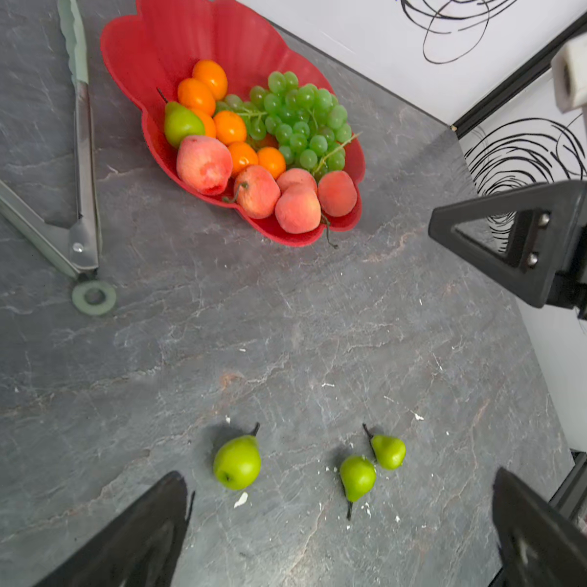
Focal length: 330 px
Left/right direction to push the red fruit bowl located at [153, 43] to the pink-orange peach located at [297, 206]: right.
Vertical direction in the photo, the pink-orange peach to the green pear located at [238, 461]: down.
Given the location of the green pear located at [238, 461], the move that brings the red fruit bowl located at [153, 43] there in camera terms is 8.8 centimeters to the right, 30.4 centimeters down and 5.4 centimeters back.
